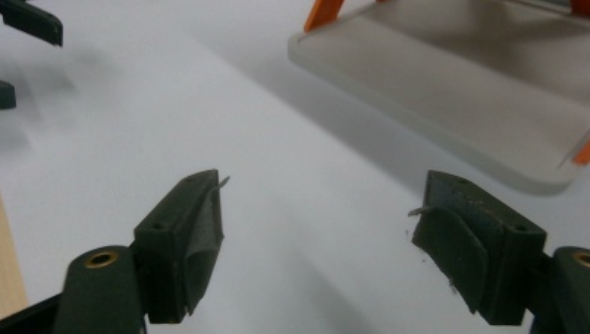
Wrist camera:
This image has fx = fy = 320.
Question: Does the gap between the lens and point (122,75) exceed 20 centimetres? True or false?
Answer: True

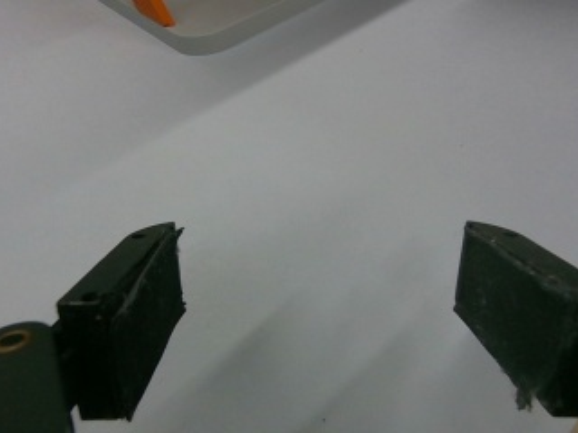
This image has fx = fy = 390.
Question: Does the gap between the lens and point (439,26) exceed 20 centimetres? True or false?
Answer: True

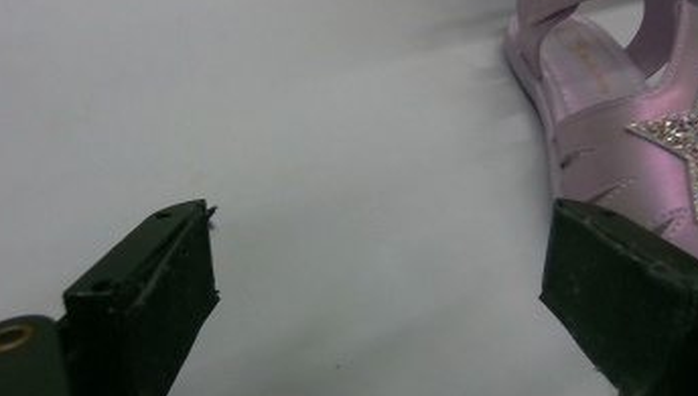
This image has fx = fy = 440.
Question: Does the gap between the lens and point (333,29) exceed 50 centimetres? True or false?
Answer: False

